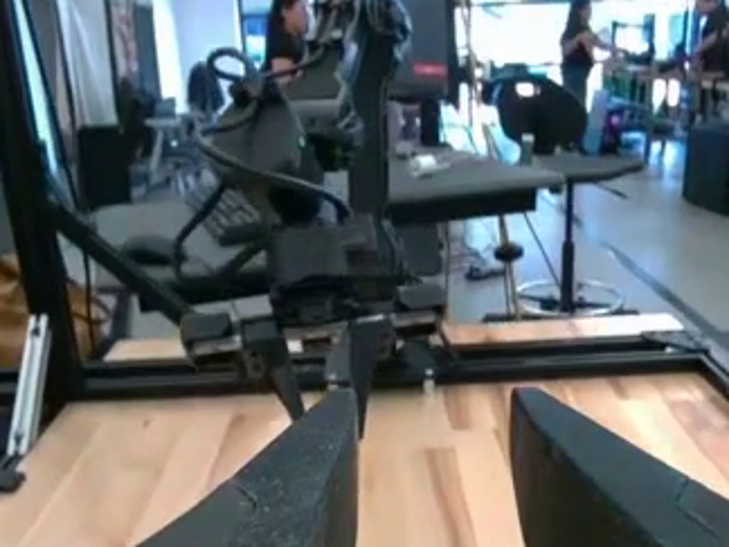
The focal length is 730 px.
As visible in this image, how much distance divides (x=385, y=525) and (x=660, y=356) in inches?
16.80

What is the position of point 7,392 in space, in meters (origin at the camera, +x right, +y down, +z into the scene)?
(-0.405, 0.136, 0.829)

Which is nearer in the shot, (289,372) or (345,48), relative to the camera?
(289,372)

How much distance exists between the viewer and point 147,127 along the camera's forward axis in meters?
4.915

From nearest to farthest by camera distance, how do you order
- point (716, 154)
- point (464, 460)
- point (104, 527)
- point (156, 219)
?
point (104, 527) → point (464, 460) → point (156, 219) → point (716, 154)

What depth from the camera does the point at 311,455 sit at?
82mm

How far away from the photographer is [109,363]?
893mm

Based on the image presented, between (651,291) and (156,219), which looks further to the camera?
(651,291)

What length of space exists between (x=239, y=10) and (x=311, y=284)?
17.458 ft

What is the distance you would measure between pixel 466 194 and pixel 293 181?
0.764 meters

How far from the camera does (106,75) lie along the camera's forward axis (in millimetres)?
4956

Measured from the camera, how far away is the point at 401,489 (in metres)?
0.642

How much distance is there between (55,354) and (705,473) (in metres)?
0.677

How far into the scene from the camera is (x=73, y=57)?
4.792 meters

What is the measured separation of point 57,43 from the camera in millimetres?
4710

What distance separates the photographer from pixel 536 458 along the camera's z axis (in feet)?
0.303

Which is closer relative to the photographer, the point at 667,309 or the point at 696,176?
the point at 667,309

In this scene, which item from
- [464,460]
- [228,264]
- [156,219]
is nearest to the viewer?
[464,460]

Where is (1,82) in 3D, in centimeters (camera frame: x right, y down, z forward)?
(-35.1, -18.5, 71.4)

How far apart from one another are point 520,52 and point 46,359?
16.385 feet

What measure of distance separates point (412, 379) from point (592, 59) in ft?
15.772

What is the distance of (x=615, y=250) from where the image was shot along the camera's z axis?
434.4 cm

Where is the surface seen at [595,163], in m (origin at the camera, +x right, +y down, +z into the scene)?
(0.900, -0.428, 2.857)
